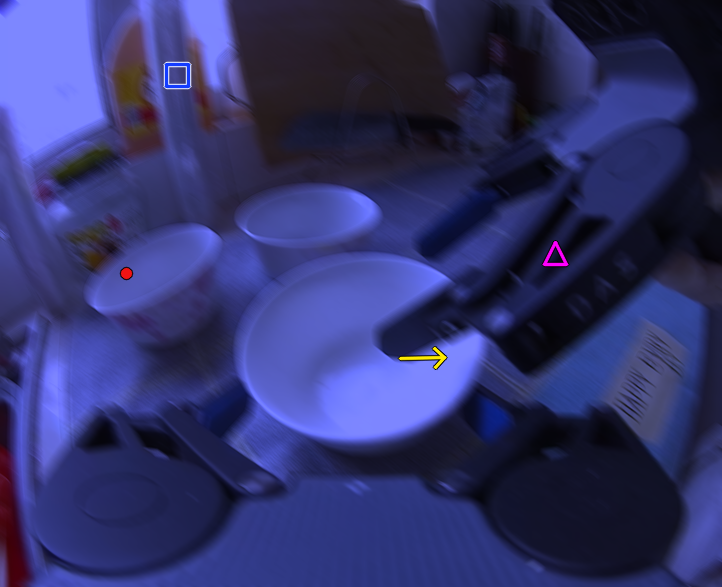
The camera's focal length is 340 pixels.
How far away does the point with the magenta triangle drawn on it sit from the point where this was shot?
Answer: The camera is 7.2 cm from the point with the magenta triangle drawn on it.
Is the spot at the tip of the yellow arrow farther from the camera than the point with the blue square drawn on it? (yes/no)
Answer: no
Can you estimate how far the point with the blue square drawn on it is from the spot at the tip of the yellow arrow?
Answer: Best guess: 36.2 cm.
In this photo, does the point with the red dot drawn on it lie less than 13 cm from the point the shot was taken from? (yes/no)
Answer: no
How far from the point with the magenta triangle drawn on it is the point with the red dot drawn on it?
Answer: Roughly 29.0 cm in a straight line.
